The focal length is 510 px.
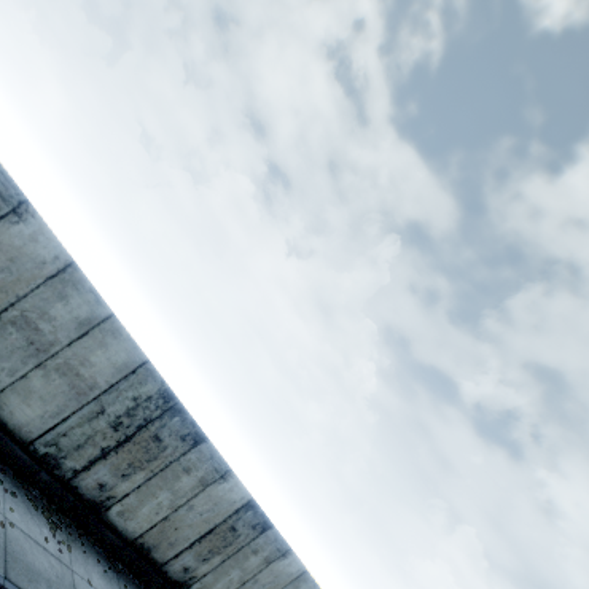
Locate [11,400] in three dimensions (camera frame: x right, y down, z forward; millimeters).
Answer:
(-5214, 1945, 8544)

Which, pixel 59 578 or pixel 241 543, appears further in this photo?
pixel 241 543

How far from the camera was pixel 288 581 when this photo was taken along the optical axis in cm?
1385

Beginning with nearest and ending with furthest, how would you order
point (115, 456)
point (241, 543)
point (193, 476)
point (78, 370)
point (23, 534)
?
point (23, 534)
point (78, 370)
point (115, 456)
point (193, 476)
point (241, 543)

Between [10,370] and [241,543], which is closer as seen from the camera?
[10,370]

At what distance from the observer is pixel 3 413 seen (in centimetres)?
853

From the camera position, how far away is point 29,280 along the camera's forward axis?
813 cm

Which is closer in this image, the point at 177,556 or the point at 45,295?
the point at 45,295

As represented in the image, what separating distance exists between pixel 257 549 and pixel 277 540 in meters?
0.62

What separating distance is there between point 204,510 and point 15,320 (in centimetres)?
640

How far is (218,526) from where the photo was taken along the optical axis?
11926mm

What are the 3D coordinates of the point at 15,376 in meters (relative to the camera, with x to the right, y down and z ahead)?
(-5.07, 1.48, 8.45)

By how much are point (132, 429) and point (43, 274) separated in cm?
370

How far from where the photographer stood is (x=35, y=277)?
26.8ft

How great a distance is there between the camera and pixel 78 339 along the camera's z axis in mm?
8845

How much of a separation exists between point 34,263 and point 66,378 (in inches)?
88.7

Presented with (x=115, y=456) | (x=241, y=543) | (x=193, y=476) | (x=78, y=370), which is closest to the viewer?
(x=78, y=370)

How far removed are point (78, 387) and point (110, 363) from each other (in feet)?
2.50

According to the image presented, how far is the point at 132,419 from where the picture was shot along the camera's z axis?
9.88 m

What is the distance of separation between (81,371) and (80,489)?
109 inches

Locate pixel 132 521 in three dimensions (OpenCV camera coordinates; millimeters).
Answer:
(-3675, 5170, 10654)

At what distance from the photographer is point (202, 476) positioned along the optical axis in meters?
11.2

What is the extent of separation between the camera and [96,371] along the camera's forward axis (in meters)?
9.19
